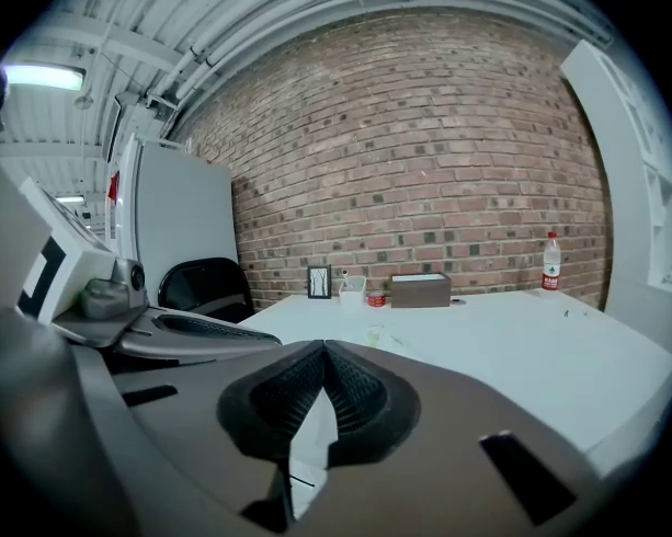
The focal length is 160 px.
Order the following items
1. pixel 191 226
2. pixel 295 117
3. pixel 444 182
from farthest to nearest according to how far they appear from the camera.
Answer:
pixel 295 117
pixel 191 226
pixel 444 182

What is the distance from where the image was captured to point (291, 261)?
80.2 centimetres

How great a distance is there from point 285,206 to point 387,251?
522 mm

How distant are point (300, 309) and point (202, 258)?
522 millimetres

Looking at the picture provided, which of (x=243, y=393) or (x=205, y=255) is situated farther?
(x=205, y=255)

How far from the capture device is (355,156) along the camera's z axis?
2.002 feet

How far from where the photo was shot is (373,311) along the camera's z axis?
54.7cm

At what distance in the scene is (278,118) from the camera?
0.68 metres

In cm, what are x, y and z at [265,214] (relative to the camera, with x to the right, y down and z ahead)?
(-36.8, -28.5, 80.4)

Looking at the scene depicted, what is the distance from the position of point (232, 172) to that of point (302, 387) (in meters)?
1.18

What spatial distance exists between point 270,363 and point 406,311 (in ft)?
1.71

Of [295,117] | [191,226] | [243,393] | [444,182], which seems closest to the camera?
[243,393]

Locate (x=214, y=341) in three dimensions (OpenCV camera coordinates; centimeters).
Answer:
(-7.1, 4.4, 8.0)

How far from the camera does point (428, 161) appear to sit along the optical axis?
0.53m

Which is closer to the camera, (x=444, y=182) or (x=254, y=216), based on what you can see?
(x=444, y=182)

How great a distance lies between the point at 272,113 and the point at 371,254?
0.95 metres

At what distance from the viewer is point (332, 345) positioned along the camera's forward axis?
0.323 ft

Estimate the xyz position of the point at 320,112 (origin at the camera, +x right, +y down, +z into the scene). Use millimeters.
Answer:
(-66, -745, 607)

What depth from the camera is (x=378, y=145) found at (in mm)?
571

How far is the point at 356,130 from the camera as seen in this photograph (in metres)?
0.58

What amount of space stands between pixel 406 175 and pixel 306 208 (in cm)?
44.6

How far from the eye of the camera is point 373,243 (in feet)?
2.16

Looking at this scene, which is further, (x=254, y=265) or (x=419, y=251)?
(x=254, y=265)
